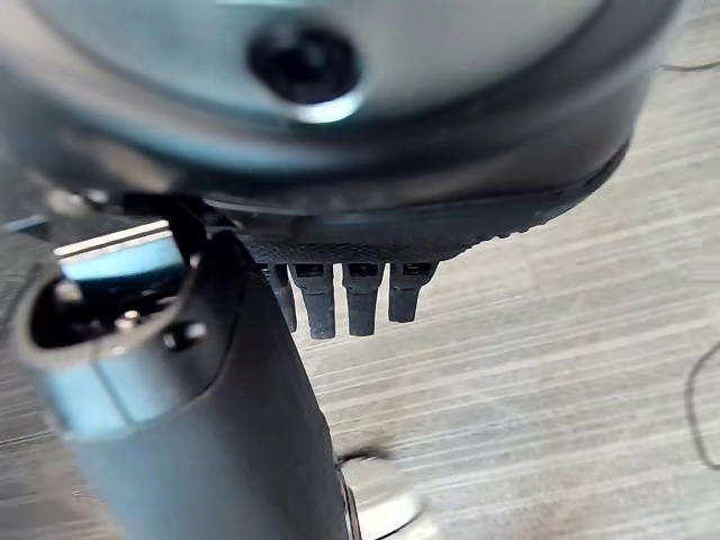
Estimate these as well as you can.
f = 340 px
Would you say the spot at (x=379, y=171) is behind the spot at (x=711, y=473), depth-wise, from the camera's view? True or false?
False

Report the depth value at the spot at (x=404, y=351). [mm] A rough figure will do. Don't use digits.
Six hundred two millimetres

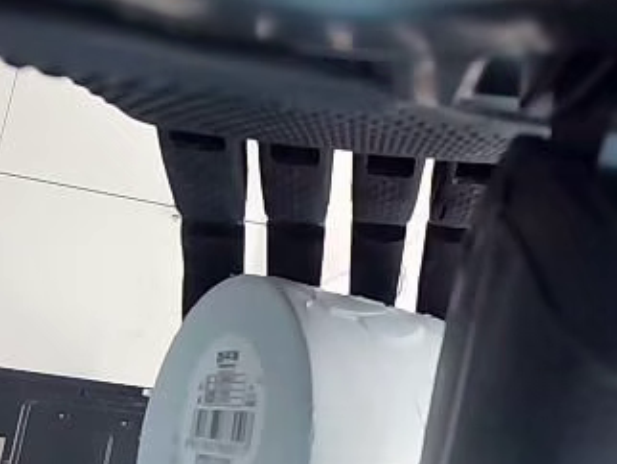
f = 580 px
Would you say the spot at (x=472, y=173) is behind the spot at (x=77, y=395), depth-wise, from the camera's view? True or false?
False

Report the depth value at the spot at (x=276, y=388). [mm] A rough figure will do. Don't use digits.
Ninety-seven millimetres

